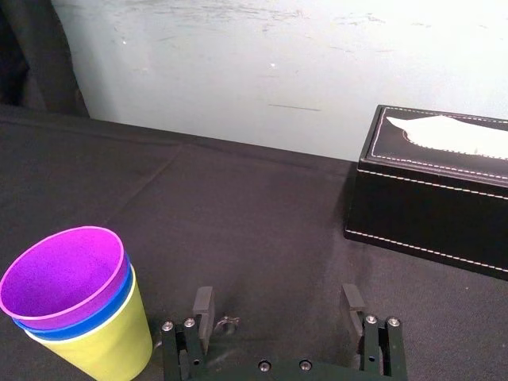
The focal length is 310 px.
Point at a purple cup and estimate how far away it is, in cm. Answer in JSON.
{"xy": [67, 275], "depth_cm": 20.2}
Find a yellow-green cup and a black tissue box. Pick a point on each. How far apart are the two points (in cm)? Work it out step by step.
Yellow-green cup: at (113, 352), depth ≈ 18.8 cm
Black tissue box: at (431, 194), depth ≈ 25.5 cm
Difference in the image plane ≈ 25.0 cm
Depth difference = 25.5 − 18.8 = 6.7 cm
Total distance = √(difference in the image plane² + depth difference²) = √(25.0² + 6.7²) = 25.9 cm
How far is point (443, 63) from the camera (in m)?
0.543
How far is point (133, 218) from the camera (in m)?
0.360
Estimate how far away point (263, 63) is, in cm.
67.5
